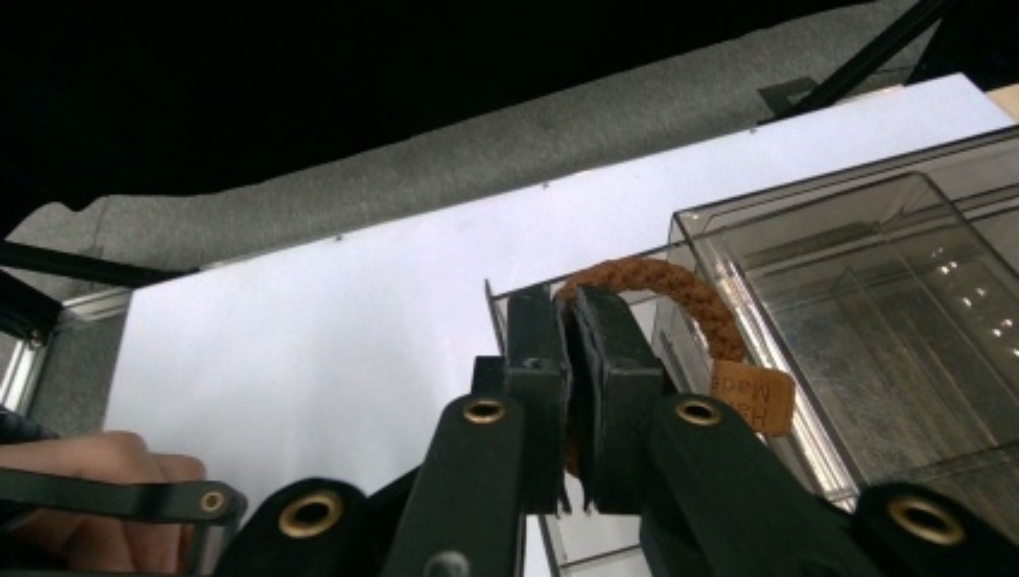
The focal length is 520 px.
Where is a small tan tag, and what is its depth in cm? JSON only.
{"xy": [755, 390], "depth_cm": 8.6}
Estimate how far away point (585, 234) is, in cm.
28.8
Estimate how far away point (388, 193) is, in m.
1.268
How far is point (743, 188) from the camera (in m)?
0.288
